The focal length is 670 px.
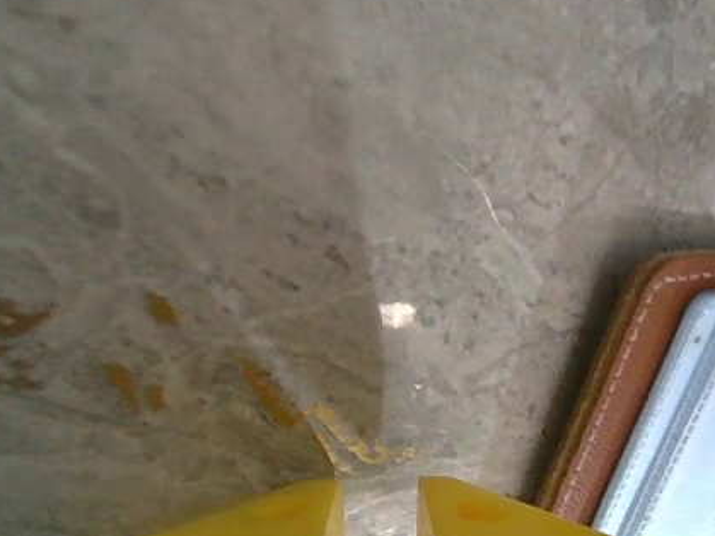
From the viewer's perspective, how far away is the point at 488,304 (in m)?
0.089

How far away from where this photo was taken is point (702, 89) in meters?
0.087

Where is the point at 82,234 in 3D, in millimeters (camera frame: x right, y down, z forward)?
(-25, -3, 62)

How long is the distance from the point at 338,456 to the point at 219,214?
0.040 m

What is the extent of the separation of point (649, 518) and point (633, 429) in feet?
0.074

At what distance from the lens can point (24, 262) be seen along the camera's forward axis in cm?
6.1

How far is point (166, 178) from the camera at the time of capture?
6.3 centimetres

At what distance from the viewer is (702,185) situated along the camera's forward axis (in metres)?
0.096

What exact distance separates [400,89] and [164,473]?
5.1 cm

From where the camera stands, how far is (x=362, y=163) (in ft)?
0.234

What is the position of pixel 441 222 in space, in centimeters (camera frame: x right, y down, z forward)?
(1.0, -0.5, 7.9)

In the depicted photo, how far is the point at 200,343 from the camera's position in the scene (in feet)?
0.239

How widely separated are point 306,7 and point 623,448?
83 mm

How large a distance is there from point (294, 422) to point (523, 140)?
0.044m

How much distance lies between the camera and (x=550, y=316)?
0.095 meters

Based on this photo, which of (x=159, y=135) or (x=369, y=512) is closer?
(x=159, y=135)

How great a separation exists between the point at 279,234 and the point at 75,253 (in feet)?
0.065

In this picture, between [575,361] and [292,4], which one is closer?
[292,4]

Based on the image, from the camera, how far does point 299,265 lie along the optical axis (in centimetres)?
7.4

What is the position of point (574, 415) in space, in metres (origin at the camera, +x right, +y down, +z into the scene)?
(0.034, 0.023, 0.104)

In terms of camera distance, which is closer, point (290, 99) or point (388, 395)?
point (290, 99)
